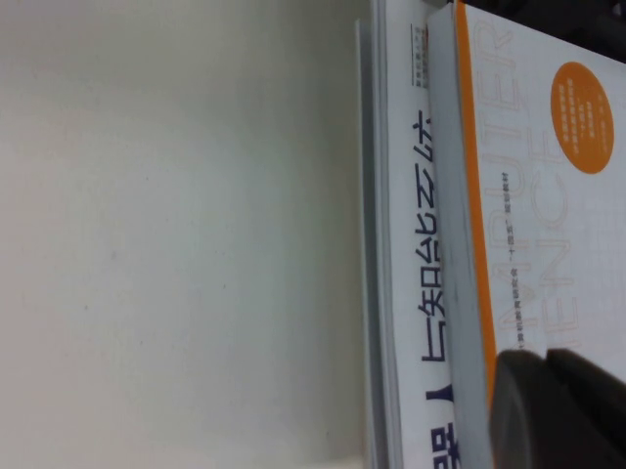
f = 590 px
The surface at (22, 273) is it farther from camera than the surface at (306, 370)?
No.

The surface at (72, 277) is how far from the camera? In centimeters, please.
Around 22.6 centimetres.

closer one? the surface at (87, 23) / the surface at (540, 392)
The surface at (540, 392).

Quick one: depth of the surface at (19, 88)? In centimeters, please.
Around 22.6 centimetres.

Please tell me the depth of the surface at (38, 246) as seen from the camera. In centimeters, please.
Around 22.2 centimetres.

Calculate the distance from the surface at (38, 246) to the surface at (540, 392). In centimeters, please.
Around 19.0 centimetres.

